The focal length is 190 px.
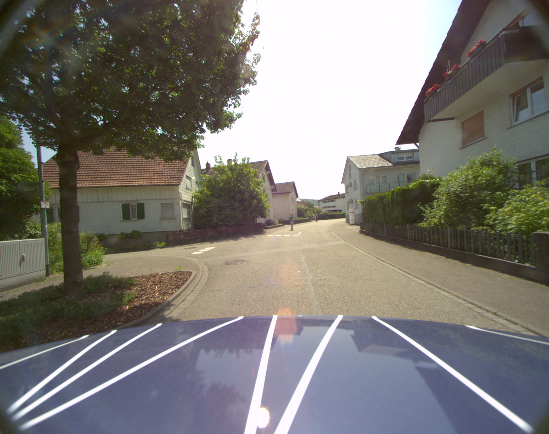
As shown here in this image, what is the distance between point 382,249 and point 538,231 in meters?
4.96

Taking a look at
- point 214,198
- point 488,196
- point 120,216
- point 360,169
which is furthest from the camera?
point 360,169

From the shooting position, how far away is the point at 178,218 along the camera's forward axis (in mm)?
15978

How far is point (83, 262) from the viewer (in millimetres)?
7044

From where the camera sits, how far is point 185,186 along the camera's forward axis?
17.7m

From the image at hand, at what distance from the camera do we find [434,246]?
6.56 meters

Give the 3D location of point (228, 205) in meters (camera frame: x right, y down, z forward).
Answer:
(-4.55, -1.29, 18.43)

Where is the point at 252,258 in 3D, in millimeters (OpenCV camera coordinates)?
(-958, 1643, 7990)

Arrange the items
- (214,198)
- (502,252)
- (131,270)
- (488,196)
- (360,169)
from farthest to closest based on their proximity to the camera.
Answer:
1. (360,169)
2. (214,198)
3. (131,270)
4. (488,196)
5. (502,252)

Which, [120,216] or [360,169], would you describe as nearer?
[120,216]

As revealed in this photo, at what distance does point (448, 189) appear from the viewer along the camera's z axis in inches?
254

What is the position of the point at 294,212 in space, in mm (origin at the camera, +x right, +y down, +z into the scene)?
(4630, -1567, 46145)

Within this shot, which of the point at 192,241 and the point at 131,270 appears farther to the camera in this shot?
the point at 192,241

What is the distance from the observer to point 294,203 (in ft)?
154

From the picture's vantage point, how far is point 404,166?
23.8 metres

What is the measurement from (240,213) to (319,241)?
9.00 m

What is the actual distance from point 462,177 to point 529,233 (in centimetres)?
324

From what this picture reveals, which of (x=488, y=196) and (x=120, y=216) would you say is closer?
(x=488, y=196)

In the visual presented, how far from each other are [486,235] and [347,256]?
400 cm

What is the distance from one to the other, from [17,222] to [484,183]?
51.7 ft

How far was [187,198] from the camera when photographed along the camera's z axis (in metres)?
18.0

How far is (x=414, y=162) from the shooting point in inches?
953

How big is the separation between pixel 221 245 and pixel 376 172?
22176mm
